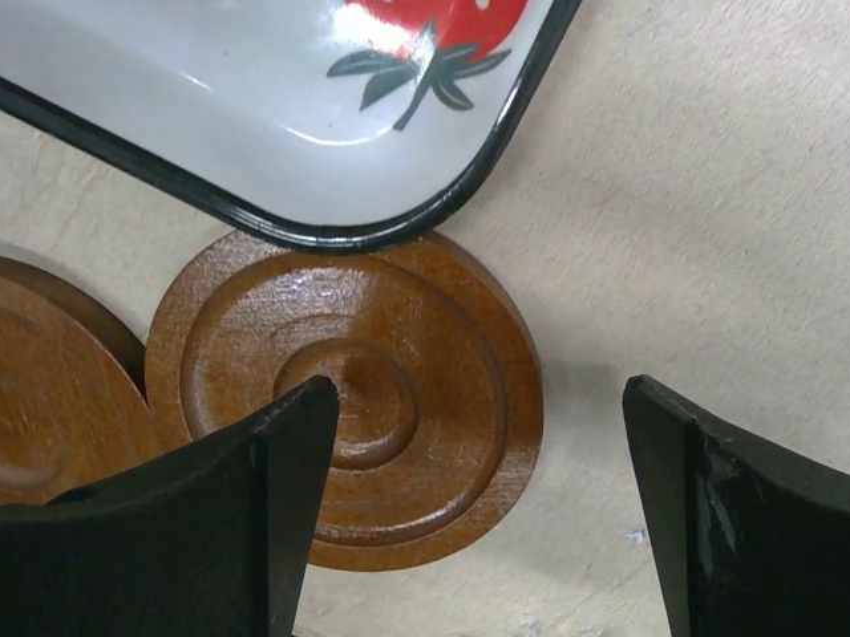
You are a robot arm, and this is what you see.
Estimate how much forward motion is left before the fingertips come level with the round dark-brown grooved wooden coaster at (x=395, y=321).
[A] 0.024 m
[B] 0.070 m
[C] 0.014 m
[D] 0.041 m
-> [C]
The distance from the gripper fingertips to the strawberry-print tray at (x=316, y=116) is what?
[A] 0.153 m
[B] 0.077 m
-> [B]
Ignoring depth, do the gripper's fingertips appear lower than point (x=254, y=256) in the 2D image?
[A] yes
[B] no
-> [A]
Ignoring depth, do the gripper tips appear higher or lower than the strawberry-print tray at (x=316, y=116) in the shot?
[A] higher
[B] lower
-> [B]
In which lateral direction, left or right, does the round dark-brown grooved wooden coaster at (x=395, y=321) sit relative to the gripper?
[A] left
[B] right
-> [A]
